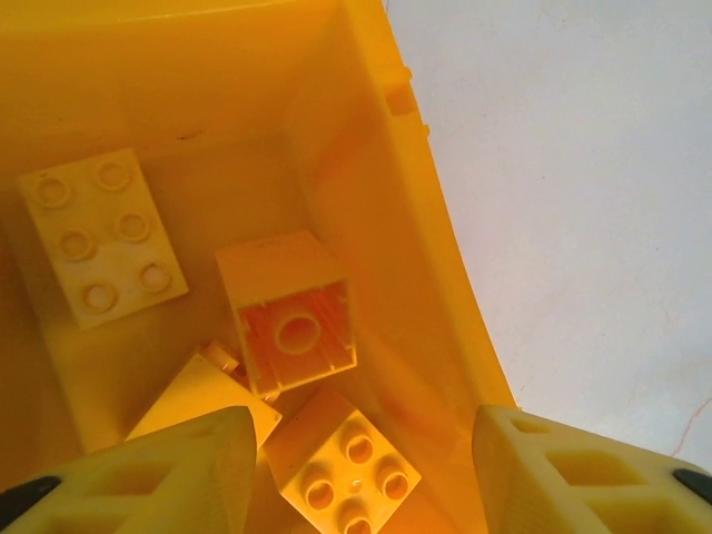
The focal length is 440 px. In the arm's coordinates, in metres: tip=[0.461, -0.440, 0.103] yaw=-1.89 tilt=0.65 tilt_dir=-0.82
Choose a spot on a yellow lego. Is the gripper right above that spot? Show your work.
Yellow lego: at (92, 210)
Spot straight below the gripper: (298, 382)
Gap right in the picture ≈ -0.065 m
Gap up in the picture ≈ 0.056 m
Picture right, in the arm's axes = (cos(yaw), sin(yaw)) = (cos(-1.89), sin(-1.89)) = (-0.314, -0.949)
Picture up, in the arm's axes = (-sin(yaw), cos(yaw)) = (0.949, -0.314)
Move = gap right × picture right + gap up × picture up = -0.065 × (-0.314, -0.949) + 0.056 × (0.949, -0.314) = (0.074, 0.044) m
Target = tip + move = (0.461, -0.440) + (0.074, 0.044) = (0.535, -0.396) m
Length of the move = √(0.074² + 0.044²) = 0.086 m
Lined up (within 0.02 m)? 0.086 ≥ 0.02, so no
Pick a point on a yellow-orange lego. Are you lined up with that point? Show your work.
Yellow-orange lego: at (335, 466)
Spot straight below the gripper: (298, 382)
Gap right in the picture ≈ 0.004 m
Gap up in the picture ≈ -0.019 m
Picture right, in the arm's axes = (cos(yaw), sin(yaw)) = (cos(-1.89), sin(-1.89)) = (-0.314, -0.949)
Picture up, in the arm's axes = (-sin(yaw), cos(yaw)) = (0.949, -0.314)
Move = gap right × picture right + gap up × picture up = 0.004 × (-0.314, -0.949) + (-0.019) × (0.949, -0.314) = (-0.019, 0.002) m
Target = tip + move = (0.461, -0.440) + (-0.019, 0.002) = (0.442, -0.438) m
Length of the move = √((-0.019)² + 0.002²) = 0.019 m
Lined up (within 0.02 m)? 0.019 < 0.02, so yes
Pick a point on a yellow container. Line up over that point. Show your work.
Yellow container: at (268, 116)
Spot straight below the gripper: (298, 382)
Gap right in the picture ≈ -0.014 m
Gap up in the picture ≈ 0.091 m
Picture right, in the arm's axes = (cos(yaw), sin(yaw)) = (cos(-1.89), sin(-1.89)) = (-0.314, -0.949)
Picture up, in the arm's axes = (-sin(yaw), cos(yaw)) = (0.949, -0.314)
Move = gap right × picture right + gap up × picture up = -0.014 × (-0.314, -0.949) + 0.091 × (0.949, -0.314) = (0.091, -0.015) m
Target = tip + move = (0.461, -0.440) + (0.091, -0.015) = (0.552, -0.455) m
Length of the move = √(0.091² + (-0.015)²) = 0.092 m
Lined up before the move (within 0.02 m)? 0.092 ≥ 0.02, so no
